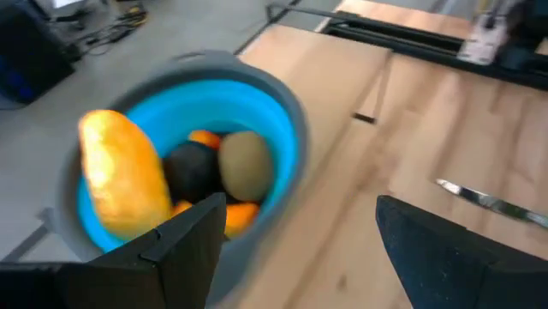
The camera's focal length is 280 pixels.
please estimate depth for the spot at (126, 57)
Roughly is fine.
The spot at (126, 57) sits about 221 centimetres away.
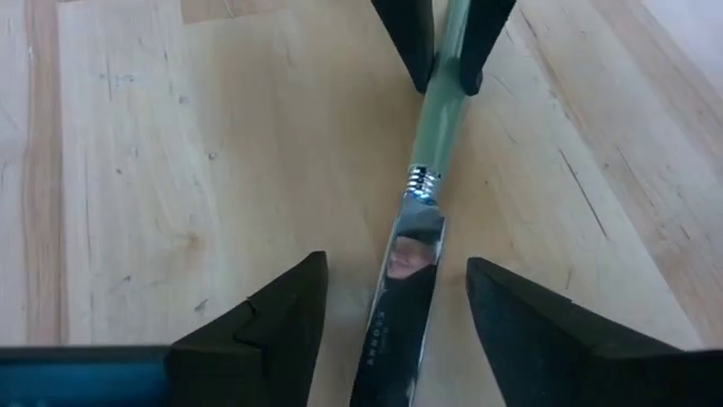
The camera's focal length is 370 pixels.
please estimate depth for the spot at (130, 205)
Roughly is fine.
The spot at (130, 205) sits about 11 centimetres away.
